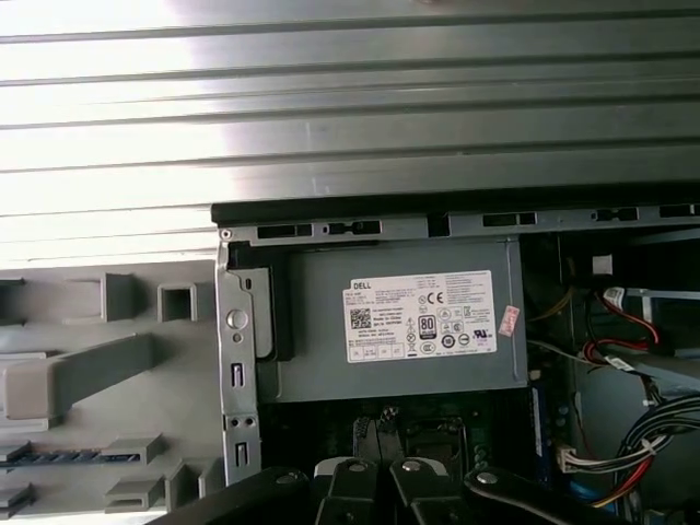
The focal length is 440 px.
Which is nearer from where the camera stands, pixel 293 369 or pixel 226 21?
pixel 293 369

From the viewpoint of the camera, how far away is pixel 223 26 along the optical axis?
384mm

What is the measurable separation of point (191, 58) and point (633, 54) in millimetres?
399

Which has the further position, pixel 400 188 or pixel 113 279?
pixel 400 188

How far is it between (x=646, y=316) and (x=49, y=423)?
0.52 m

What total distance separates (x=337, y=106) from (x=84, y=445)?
0.36 meters

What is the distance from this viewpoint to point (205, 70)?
382 millimetres

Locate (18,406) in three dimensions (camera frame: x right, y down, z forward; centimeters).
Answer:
(-17.6, 7.4, 22.9)

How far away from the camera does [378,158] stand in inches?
15.07

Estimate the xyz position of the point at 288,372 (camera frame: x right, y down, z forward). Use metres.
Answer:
(-0.031, 0.053, 0.220)

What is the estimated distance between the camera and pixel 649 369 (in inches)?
11.05

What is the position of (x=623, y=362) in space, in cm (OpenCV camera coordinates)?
(19.1, 6.5, 29.8)

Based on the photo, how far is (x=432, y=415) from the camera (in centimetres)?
36.1

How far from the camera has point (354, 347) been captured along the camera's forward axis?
222mm

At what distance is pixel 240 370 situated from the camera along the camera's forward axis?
0.21 metres

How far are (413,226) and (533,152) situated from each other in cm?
23.1

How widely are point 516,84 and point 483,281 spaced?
0.25 m

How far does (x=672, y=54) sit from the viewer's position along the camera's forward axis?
39.0 centimetres

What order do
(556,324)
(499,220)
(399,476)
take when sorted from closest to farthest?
(399,476), (499,220), (556,324)

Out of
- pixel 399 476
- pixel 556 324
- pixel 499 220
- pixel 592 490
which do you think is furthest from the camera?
pixel 556 324

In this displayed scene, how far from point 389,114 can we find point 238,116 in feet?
0.44

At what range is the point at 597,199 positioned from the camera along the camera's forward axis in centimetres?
21.5

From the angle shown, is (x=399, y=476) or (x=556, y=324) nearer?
(x=399, y=476)
